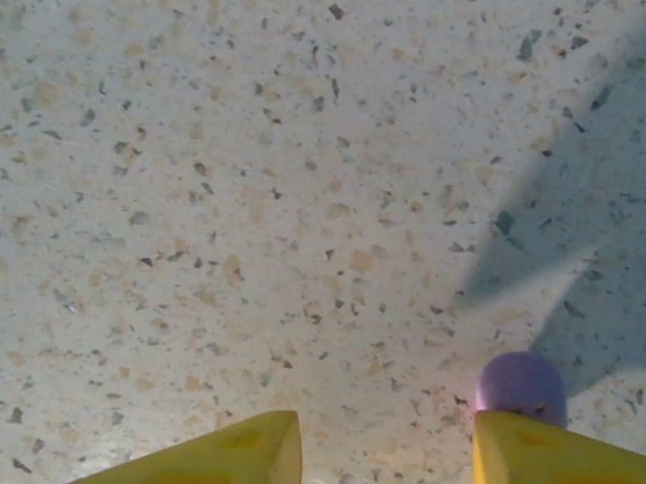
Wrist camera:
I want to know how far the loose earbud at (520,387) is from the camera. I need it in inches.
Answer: 4
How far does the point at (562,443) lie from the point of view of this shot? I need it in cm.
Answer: 7
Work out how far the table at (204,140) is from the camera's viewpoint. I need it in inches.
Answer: 4
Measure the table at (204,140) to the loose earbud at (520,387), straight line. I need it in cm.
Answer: 7
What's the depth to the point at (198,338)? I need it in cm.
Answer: 11
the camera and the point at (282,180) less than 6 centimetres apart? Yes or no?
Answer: No.
